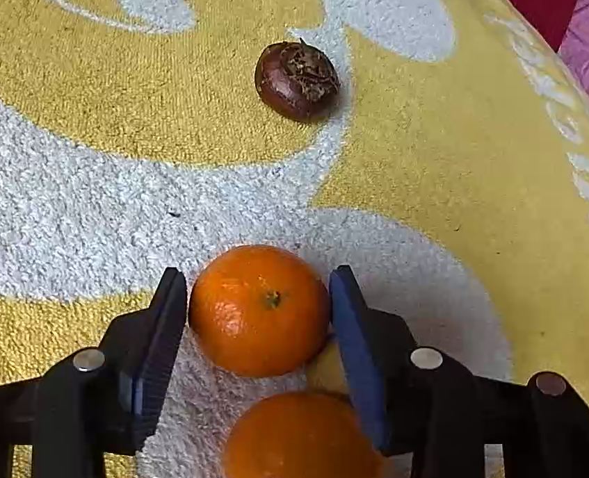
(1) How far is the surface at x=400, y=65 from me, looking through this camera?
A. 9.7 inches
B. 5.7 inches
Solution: A.
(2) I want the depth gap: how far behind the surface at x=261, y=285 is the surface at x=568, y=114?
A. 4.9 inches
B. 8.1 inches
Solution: B.
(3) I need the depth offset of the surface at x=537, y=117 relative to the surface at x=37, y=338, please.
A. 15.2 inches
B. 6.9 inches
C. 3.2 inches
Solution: B.
